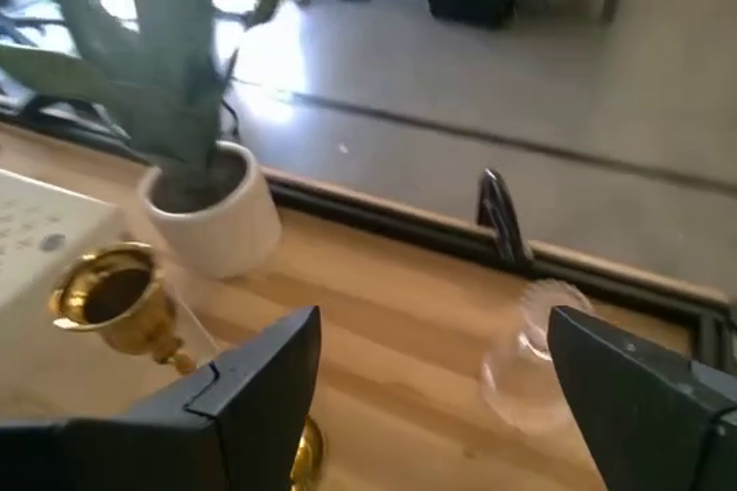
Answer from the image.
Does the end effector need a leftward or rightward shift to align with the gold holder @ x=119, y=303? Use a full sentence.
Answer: To bring the tool in line with the gold holder @ x=119, y=303, nudge it left.
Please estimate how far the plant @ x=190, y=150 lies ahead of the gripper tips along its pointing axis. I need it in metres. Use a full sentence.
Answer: The forward offset of the plant @ x=190, y=150 from the gripper's fingertips along the approach axis is 0.21 metres.
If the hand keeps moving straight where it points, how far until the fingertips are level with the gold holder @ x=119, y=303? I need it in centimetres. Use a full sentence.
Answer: The fingertips would draw level with the gold holder @ x=119, y=303 after a forward move of 3 centimetres.
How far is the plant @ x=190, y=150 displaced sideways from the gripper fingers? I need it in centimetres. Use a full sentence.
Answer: The horizontal offset in the image from the tool tip to the plant @ x=190, y=150 is 16 centimetres to the left.
